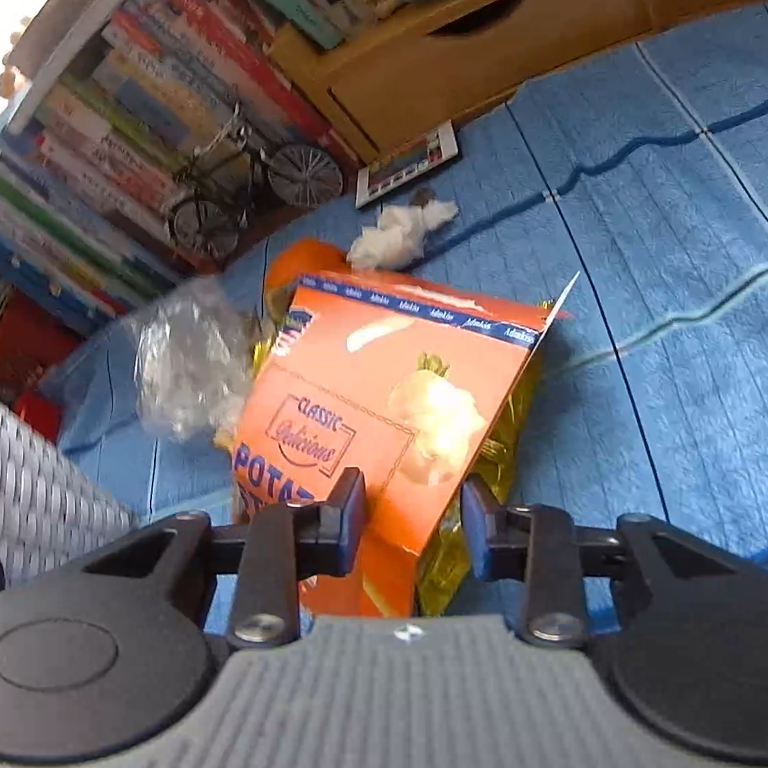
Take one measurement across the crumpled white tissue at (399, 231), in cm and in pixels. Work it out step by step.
True size ≈ 3.7 cm
Endpoints: (381, 212), (422, 255)
Size in the image = √((422 − 381)² + (255 − 212)²) = 59 px
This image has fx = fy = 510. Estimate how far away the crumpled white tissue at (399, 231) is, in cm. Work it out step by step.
Depth = focal length × true size ÷ size in the image = 510 × 3.7 ÷ 59 = 32.0 cm
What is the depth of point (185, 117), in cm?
36.0
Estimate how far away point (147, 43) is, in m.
0.29
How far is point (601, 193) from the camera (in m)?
0.25
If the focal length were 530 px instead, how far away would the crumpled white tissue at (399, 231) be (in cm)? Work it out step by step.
Depth = focal length × true size ÷ size in the image = 530 × 3.7 ÷ 59 = 33.2 cm
